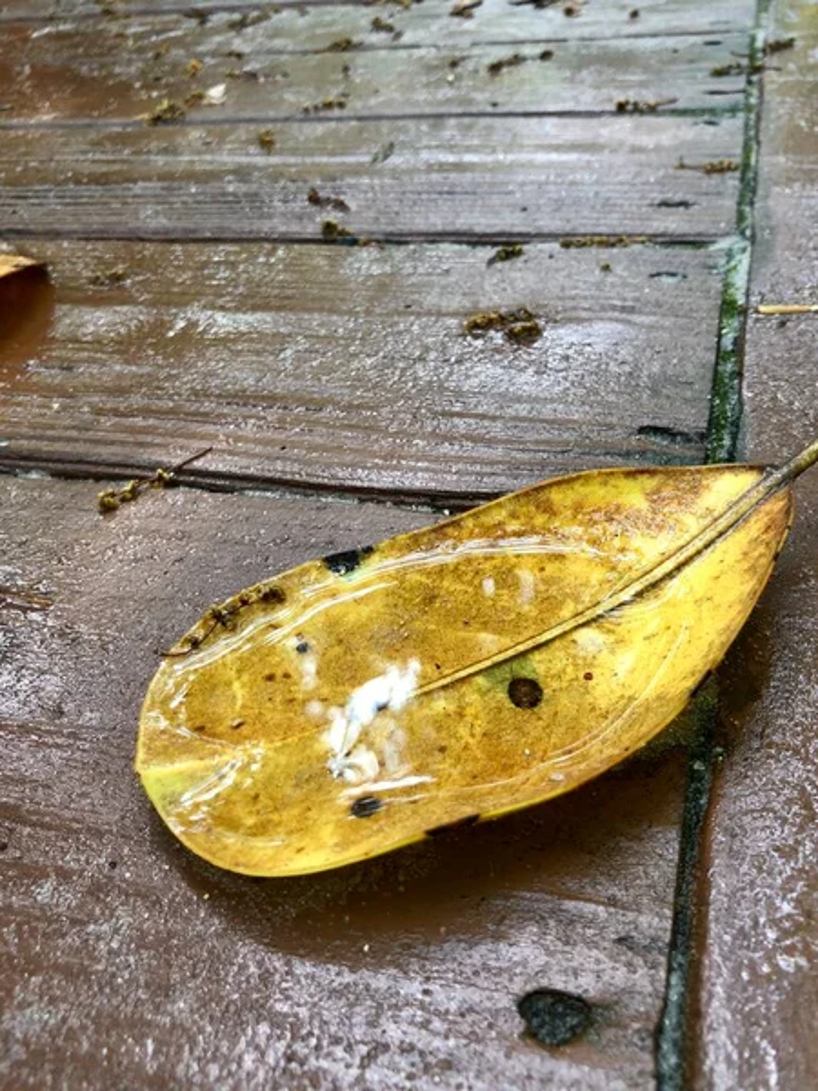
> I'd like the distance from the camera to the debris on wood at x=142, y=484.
268 mm or so.
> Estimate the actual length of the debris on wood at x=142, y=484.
Around 22 mm, longest side.
